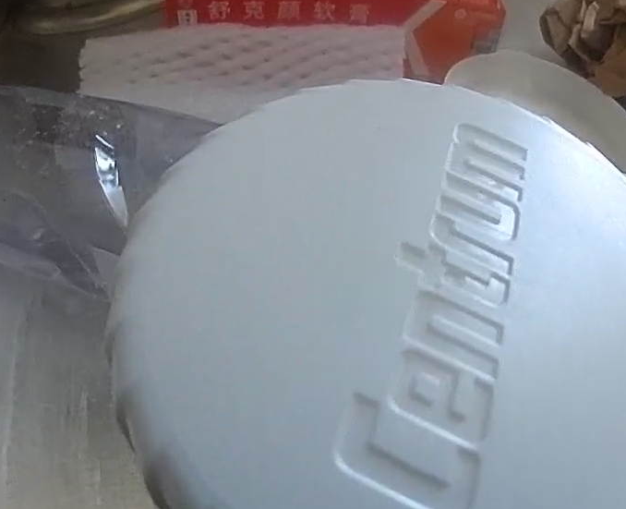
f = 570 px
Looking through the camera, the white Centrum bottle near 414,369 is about 5.8 cm away.
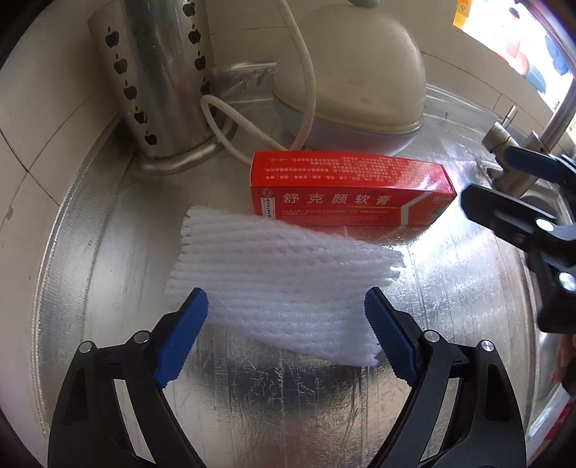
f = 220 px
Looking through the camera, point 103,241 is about 13.9 cm away.
